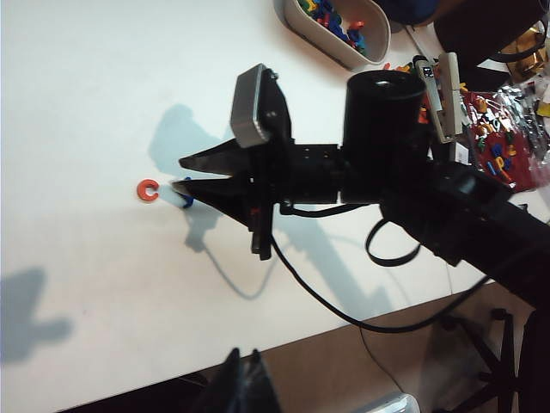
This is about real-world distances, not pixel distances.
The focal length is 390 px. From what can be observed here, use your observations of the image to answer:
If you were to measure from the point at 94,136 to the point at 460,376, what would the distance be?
1.979 meters

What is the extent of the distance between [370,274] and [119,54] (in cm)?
44.3

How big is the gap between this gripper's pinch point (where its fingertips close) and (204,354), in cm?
36.9

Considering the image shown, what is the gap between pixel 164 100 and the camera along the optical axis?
1.508ft

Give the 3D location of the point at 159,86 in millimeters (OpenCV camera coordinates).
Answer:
(-144, -142, 459)

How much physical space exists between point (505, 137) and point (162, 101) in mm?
742

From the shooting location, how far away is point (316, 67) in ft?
1.973

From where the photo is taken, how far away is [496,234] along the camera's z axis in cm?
28.7

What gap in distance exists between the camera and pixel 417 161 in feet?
1.057

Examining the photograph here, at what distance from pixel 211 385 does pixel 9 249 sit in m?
0.360

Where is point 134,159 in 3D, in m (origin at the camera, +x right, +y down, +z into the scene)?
(-0.162, -0.053, 0.429)

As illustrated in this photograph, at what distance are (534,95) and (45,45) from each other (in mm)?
1038

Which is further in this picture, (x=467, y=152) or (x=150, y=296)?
(x=467, y=152)

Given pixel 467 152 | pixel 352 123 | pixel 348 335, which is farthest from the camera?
pixel 348 335

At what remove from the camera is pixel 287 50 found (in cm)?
57.6

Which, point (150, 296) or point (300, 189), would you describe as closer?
point (300, 189)

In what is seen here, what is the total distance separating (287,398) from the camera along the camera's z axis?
1.352 metres

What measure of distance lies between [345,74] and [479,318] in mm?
1825

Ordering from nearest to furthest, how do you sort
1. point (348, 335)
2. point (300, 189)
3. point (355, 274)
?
point (300, 189) < point (355, 274) < point (348, 335)

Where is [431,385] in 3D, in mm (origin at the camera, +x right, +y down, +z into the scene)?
(664, 788, 1743)

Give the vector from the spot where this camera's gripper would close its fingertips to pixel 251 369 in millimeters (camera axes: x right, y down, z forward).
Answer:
(2, -2, -8)

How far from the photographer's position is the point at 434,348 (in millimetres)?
1791

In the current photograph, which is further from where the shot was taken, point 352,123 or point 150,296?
point 150,296

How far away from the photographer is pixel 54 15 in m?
0.411

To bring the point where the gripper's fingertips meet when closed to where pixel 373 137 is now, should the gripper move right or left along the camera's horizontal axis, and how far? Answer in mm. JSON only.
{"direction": "right", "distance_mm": 82}

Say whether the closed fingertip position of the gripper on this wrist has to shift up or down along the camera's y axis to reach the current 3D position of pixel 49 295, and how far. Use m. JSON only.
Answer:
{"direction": "down", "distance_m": 0.044}

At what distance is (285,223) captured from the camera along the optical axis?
52.1cm
